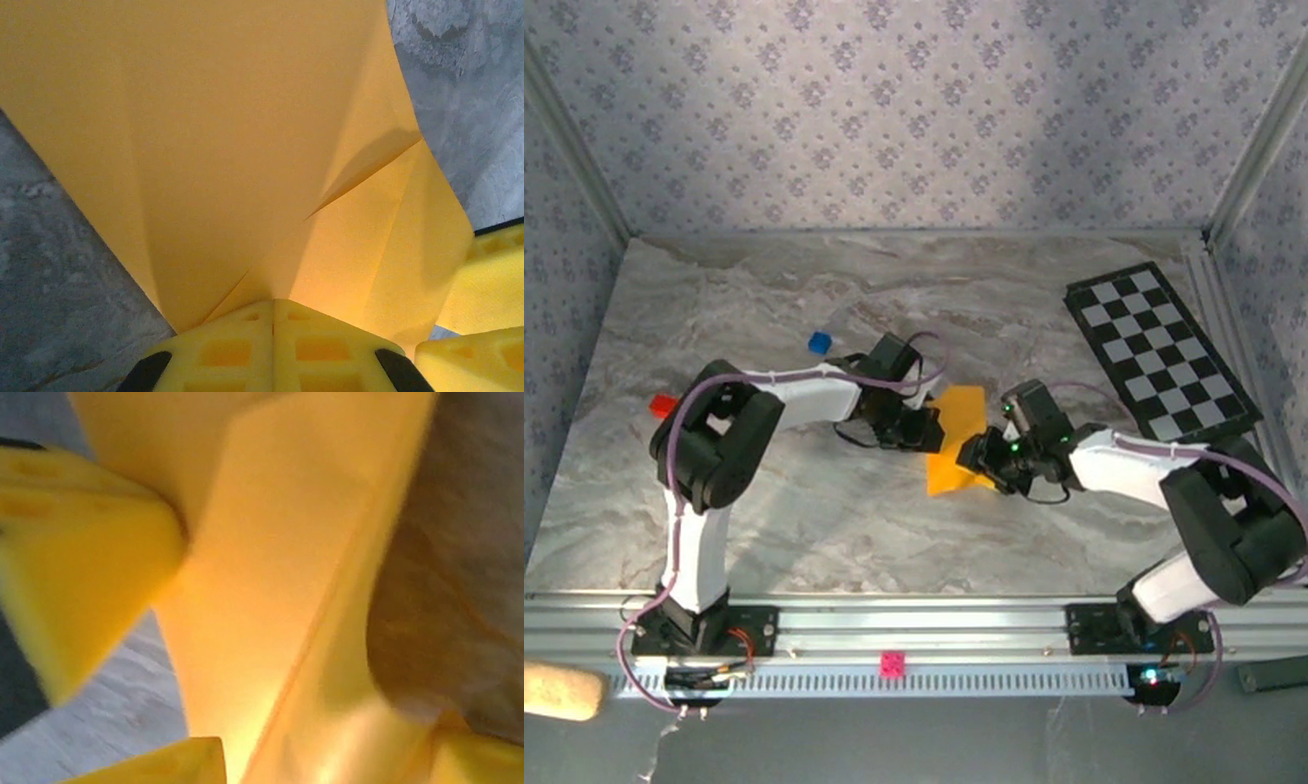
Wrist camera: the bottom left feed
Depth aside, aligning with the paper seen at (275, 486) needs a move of 0.9 cm to the left and 3.9 cm up.
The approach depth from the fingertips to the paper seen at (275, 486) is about 2.5 cm.
